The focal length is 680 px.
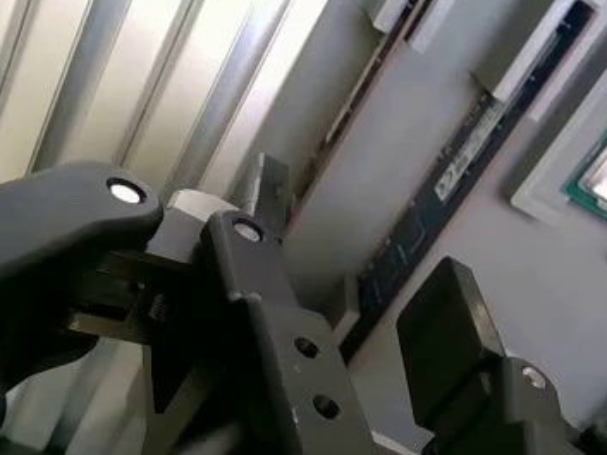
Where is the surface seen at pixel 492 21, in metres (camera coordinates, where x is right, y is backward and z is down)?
(0.052, -0.189, -0.057)

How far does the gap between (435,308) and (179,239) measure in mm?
63

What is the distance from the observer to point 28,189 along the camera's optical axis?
0.096m

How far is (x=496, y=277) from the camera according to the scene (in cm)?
22.6

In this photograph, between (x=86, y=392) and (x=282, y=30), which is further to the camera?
(x=86, y=392)

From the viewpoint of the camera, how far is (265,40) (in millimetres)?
196

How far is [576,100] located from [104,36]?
0.442ft

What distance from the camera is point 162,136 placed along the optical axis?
210 mm

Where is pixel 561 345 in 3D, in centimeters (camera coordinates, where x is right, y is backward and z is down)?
(9.3, -23.9, 4.3)

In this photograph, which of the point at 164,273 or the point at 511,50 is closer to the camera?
the point at 164,273

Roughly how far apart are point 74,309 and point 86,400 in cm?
17.1

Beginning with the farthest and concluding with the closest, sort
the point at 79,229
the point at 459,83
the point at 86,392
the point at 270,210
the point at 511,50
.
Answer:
the point at 86,392 > the point at 459,83 > the point at 511,50 > the point at 270,210 > the point at 79,229

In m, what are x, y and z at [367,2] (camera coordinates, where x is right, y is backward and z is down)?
(0.017, -0.188, -0.061)

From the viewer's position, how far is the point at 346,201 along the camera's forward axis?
8.42 inches

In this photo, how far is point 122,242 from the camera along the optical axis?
4.08 inches

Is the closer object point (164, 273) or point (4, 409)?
point (4, 409)

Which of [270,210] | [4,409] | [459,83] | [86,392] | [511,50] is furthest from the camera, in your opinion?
[86,392]

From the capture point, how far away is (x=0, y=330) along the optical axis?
0.273ft

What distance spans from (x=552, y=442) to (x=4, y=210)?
0.275ft

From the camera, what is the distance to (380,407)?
0.252 m

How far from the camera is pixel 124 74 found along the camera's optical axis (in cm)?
20.2

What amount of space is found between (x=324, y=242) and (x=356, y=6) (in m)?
0.073

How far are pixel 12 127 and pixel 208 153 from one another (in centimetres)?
5.9
